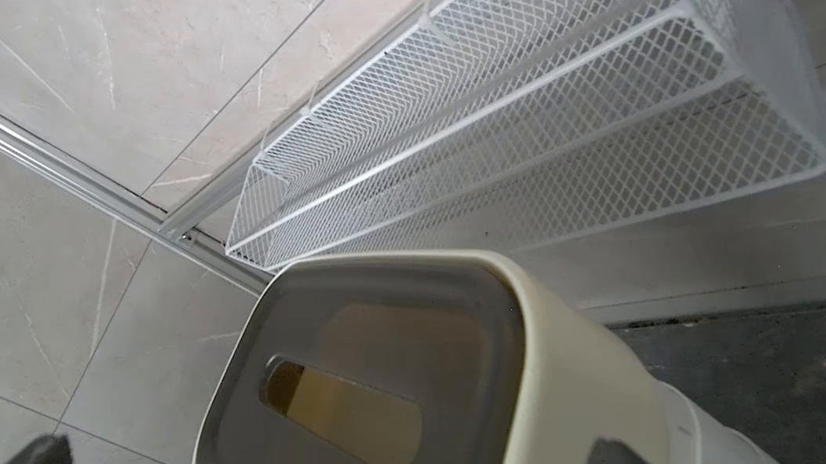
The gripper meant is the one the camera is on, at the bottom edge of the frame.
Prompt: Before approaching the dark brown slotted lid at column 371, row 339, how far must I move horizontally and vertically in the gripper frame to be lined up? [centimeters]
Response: Right 1.2 cm and down 5.6 cm.

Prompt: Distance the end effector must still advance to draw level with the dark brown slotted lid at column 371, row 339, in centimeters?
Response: 8.7 cm.

